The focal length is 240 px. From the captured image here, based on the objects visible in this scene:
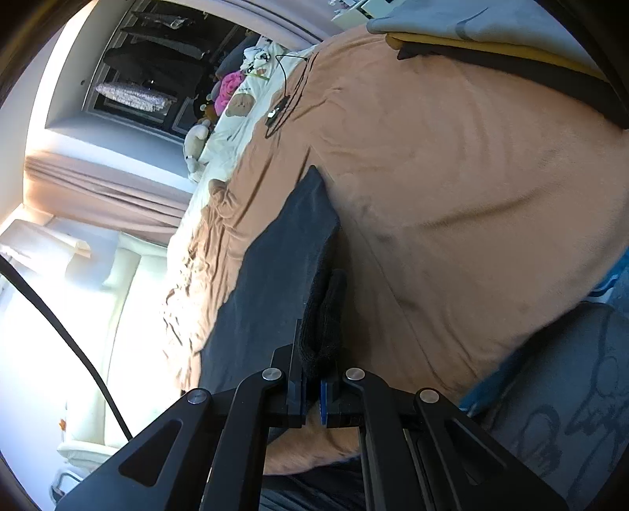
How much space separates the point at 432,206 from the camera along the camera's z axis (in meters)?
0.182

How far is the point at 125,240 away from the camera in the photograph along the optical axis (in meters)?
1.771

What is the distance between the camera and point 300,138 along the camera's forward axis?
18.75 inches

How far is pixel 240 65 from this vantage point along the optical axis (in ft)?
4.163

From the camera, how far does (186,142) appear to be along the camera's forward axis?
5.007 feet

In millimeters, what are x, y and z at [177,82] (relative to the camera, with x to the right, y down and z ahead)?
(-1052, -1434, 1329)

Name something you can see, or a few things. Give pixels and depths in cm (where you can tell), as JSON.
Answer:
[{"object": "cable", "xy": [283, 102]}, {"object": "blanket", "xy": [451, 177], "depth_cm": 17.2}]

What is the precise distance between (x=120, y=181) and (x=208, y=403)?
2.141 metres

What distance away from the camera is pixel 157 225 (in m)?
1.814

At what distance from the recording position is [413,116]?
21.9 centimetres

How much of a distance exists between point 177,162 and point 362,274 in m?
2.165

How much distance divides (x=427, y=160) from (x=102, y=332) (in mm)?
1925

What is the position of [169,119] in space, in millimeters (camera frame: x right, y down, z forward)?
(-1506, -1556, 1974)

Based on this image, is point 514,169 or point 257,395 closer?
point 257,395

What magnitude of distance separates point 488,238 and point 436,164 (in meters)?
0.087

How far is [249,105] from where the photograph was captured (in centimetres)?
138.6

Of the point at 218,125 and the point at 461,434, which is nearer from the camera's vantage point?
the point at 461,434

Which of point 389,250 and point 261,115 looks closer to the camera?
point 389,250
